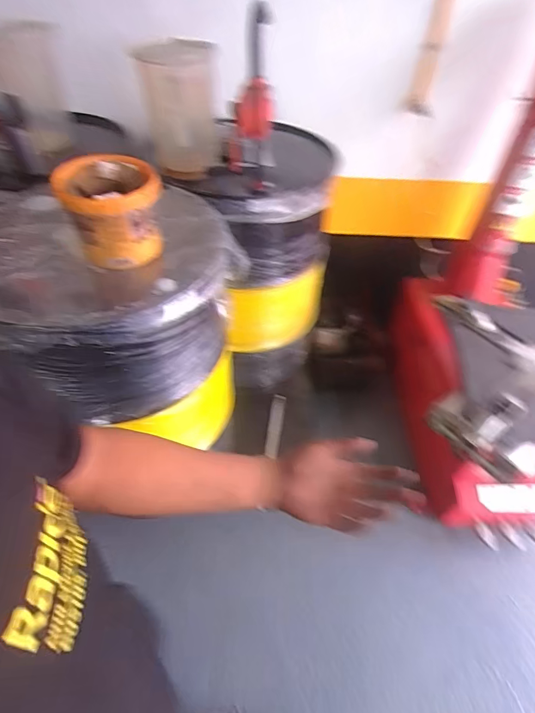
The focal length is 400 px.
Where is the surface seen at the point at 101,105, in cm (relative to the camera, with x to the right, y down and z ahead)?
(-53.4, -80.7, 129.2)

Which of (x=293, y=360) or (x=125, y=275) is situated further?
(x=293, y=360)

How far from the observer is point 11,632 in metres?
0.21

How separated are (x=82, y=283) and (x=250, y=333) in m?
0.70

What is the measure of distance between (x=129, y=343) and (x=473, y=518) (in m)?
1.36

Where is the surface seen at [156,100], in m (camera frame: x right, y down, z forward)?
(-0.285, -0.656, 1.027)

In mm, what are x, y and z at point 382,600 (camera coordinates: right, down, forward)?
(387, 823, 1355)

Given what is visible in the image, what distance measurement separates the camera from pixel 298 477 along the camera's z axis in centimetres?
50.7

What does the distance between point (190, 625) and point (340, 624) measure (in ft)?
1.60

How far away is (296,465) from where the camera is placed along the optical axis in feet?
1.67

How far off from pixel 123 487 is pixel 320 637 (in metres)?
1.18

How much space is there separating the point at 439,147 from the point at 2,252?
1.48 metres

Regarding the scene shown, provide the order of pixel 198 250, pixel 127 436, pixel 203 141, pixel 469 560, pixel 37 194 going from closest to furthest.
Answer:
pixel 127 436
pixel 198 250
pixel 37 194
pixel 203 141
pixel 469 560

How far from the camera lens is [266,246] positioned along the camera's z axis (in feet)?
3.79

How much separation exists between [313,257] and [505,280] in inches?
39.44

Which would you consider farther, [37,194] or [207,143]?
[207,143]

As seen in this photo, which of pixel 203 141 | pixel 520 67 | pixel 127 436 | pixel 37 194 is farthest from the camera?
pixel 520 67

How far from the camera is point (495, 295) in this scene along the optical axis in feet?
5.79

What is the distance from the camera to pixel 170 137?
1.14 m

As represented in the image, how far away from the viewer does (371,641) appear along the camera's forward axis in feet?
4.21

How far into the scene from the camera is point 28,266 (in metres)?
0.82

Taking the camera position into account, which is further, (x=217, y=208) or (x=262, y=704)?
(x=262, y=704)

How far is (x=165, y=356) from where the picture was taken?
32.91 inches
